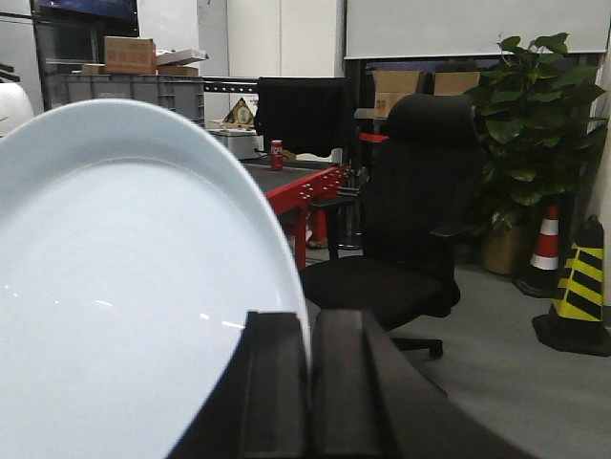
From where this photo was taken, how far away is the point at <305, 145> in metres?
2.23 m.
Is distance camera to the point at <102, 185> smaller than 0.1 m? Return a boolean.
False
Of the two, the point at <389, 288> and the point at <383, 377>, which one is farther back?
The point at <389, 288>.
At what distance from the camera does the point at <586, 308> appear in metres?
2.07 m.
